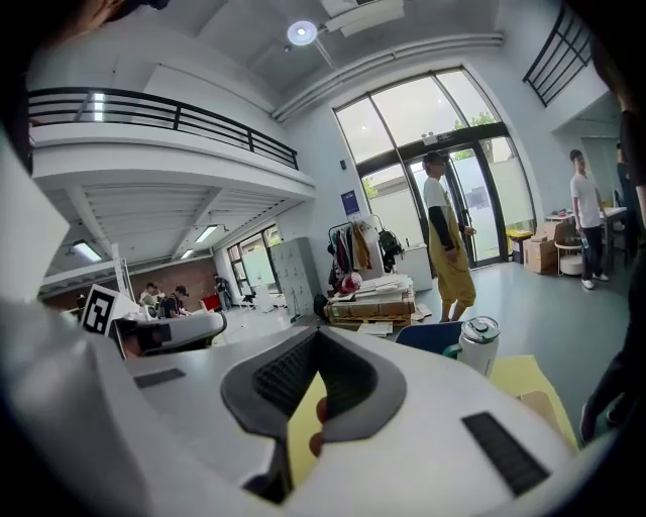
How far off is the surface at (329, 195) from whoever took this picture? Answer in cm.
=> 323.6
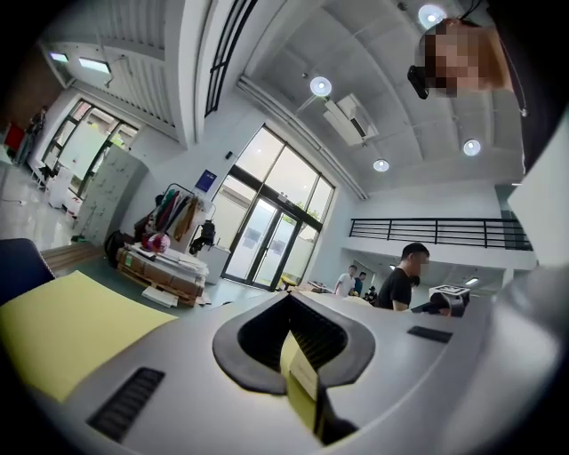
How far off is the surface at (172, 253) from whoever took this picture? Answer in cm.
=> 163.3
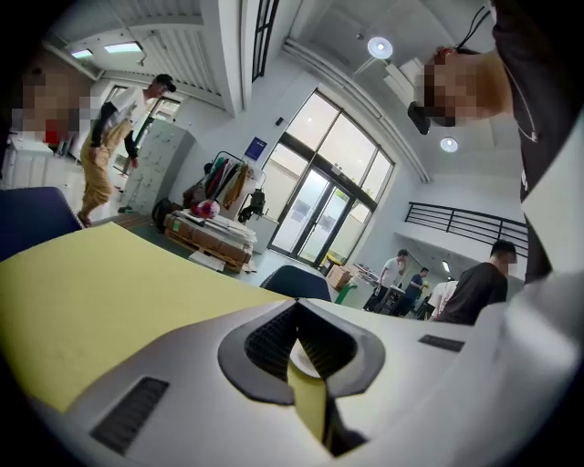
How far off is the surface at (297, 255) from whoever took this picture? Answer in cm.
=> 380.3
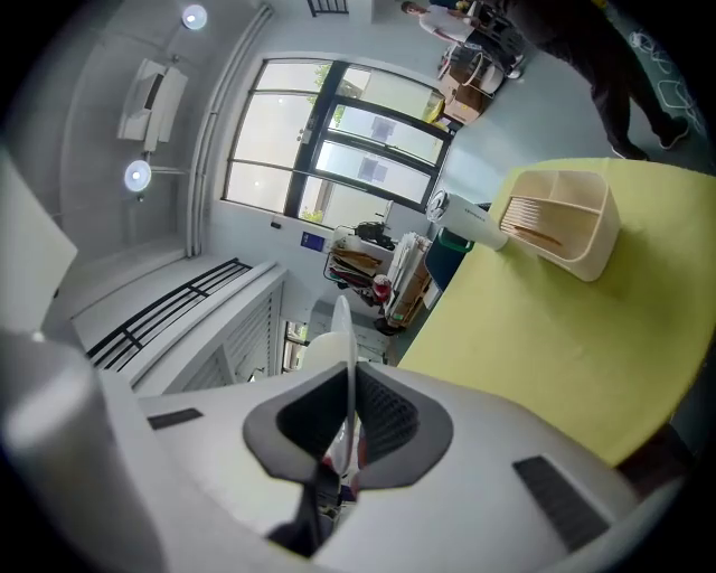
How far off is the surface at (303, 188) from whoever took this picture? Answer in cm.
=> 309.9
